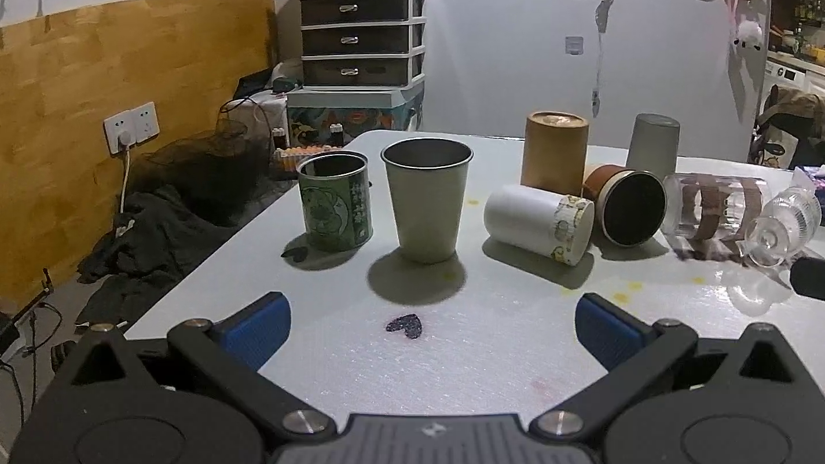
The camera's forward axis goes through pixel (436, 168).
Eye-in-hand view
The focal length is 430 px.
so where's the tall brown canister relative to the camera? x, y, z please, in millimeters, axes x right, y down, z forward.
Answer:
(123, -43, 416)
